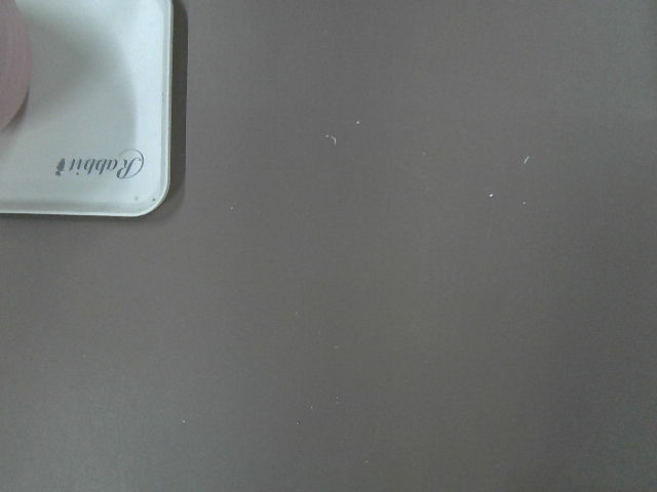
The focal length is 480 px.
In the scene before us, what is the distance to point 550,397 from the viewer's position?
1.350ft

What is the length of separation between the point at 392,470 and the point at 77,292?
1.106ft

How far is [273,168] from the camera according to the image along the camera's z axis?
1.410ft

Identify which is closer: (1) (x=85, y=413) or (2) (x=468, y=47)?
(2) (x=468, y=47)

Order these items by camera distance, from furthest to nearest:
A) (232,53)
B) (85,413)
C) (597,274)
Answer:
1. (85,413)
2. (232,53)
3. (597,274)

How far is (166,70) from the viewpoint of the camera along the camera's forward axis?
0.434m

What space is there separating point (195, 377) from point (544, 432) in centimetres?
31.5

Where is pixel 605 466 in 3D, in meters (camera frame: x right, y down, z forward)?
(0.238, 0.188, 0.409)

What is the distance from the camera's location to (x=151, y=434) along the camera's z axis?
0.452 metres

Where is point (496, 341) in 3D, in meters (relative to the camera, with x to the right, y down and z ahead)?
(0.145, 0.081, 0.415)

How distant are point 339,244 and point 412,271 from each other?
68 mm

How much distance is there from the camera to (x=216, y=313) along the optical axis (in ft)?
1.446

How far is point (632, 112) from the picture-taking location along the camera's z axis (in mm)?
395

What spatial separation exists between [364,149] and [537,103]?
0.150m

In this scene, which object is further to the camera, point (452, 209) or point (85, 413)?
point (85, 413)

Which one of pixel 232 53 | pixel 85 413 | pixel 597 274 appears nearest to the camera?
pixel 597 274

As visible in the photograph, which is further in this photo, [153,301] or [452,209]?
[153,301]

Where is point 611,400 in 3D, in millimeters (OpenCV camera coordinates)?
(241, 129, 406)

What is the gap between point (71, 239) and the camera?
0.453m

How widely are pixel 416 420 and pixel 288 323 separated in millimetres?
143

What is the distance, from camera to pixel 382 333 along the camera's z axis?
0.425m

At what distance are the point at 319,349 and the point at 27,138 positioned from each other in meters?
0.340

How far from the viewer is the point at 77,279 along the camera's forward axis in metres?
0.454
